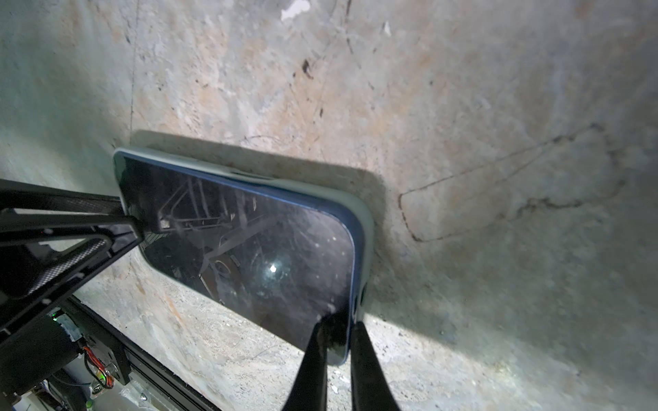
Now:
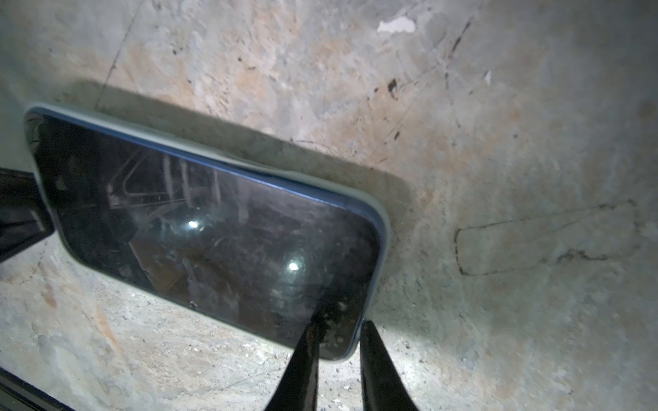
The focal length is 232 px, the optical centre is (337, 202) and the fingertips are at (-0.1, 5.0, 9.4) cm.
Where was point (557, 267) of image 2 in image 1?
[519, 222]
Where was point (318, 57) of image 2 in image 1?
[246, 60]
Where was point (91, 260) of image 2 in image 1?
[156, 264]
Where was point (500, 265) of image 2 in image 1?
[453, 227]
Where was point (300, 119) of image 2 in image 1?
[246, 118]
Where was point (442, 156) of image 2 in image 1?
[365, 122]
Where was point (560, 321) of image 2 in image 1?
[541, 286]
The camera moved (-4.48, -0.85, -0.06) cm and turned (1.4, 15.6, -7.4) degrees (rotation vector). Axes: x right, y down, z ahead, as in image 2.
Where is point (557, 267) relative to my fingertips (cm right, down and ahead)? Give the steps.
Same point in image 1: (519, 222)
Lens distortion: small
With the camera's turn undone = (519, 222) rotated by (-1.4, -15.6, 7.4) degrees = (430, 241)
Parallax in x = 430 - 557 = -127 px
Pixels from centre = 430 - 337 = 93 px
Depth = (focal length * move right - pixels from centre * move ahead) / parallax = (232 * (-4.48) - 93 * (-0.06)) / (-127) = (-1039.36 - (-5.58)) / (-127) = -1033.78 / (-127) = 8.1 cm
Right of the camera ~ 7.7 cm
Down from the camera ~ 2.1 cm
Offset = (right, down, depth) - fingertips = (7.7, 2.1, 8.1) - (-0.1, 5.0, 9.4) = (7.8, -2.9, -1.3) cm
Between the fingers? no
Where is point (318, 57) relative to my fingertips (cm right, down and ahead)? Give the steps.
Same point in image 1: (246, 60)
Lens distortion: small
With the camera's turn undone = (246, 60) rotated by (-1.4, -15.6, 7.4) degrees = (188, 31)
Parallax in x = 188 - 318 = -130 px
Pixels from centre = 188 - 337 = -149 px
Depth = (focal length * move right - pixels from centre * move ahead) / parallax = (232 * (-4.48) - (-149) * (-0.06)) / (-130) = (-1039.36 - 8.94) / (-130) = -1048.3 / (-130) = 8.1 cm
Right of the camera ~ -0.7 cm
Down from the camera ~ -4.7 cm
Offset = (right, down, depth) - fingertips = (-0.7, -4.7, 8.1) - (-0.1, 5.0, 9.4) = (-0.6, -9.7, -1.3) cm
Between the fingers? no
